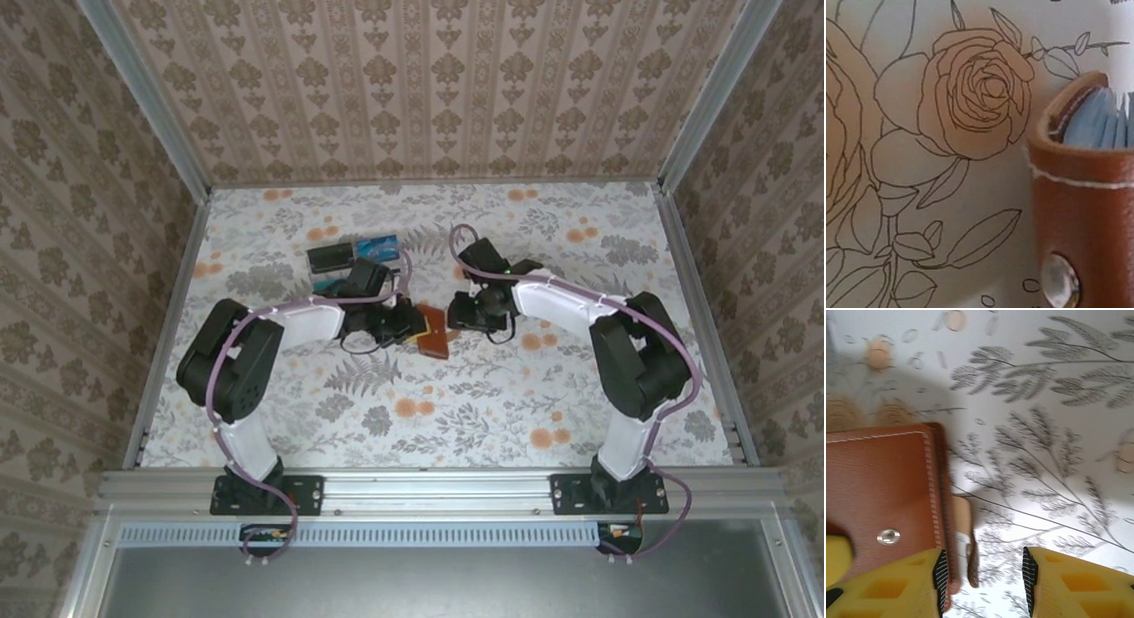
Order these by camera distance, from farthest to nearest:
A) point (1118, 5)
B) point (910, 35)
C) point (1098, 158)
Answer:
point (1118, 5) → point (910, 35) → point (1098, 158)

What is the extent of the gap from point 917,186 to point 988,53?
30mm

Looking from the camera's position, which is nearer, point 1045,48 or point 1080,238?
point 1080,238

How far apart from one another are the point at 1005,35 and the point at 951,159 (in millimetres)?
28

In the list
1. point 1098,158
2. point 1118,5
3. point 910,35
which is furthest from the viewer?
point 1118,5

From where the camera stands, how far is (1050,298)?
0.059 m

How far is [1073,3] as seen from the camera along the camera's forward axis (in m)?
0.118

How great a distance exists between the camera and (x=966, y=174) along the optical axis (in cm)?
10.9

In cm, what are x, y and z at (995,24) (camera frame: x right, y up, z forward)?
(0.3, 2.5, 10.8)

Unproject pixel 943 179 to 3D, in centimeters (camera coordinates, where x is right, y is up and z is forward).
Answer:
(-0.7, -0.5, 10.6)

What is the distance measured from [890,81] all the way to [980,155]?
2.4cm

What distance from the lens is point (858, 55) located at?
0.094 m

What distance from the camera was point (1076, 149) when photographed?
2.04 inches

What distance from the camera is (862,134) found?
0.315 feet

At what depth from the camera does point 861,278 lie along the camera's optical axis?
10.0cm

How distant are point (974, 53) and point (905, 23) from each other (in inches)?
0.58

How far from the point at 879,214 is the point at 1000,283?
0.114 ft

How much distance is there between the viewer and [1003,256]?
11.8 cm

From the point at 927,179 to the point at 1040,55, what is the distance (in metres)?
0.037

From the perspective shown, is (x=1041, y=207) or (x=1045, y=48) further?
(x=1045, y=48)

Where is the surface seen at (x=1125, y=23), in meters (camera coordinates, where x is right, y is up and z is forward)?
(0.036, 0.033, 0.128)

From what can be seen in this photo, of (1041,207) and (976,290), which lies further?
(976,290)

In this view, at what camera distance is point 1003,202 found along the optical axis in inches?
4.56
